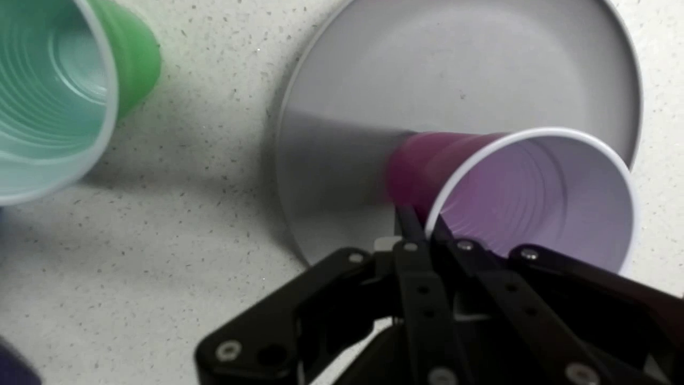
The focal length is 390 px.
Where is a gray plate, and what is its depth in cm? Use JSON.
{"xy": [466, 66], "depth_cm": 25.7}
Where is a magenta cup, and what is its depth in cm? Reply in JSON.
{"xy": [530, 186], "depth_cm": 21.1}
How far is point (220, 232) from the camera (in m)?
0.28
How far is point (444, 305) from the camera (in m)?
0.09
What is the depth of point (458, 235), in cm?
25.2
